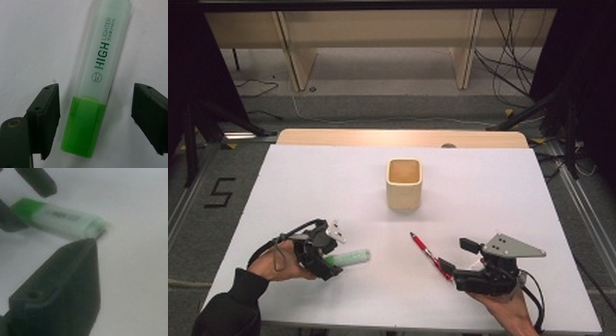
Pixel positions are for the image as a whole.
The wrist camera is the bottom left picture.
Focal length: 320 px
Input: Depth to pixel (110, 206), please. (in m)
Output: 0.319 m
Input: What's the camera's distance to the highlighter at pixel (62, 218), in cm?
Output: 31.4 cm
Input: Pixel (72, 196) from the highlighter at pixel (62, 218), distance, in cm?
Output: 5.4 cm
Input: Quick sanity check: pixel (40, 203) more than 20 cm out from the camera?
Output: yes
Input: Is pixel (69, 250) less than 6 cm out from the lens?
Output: no
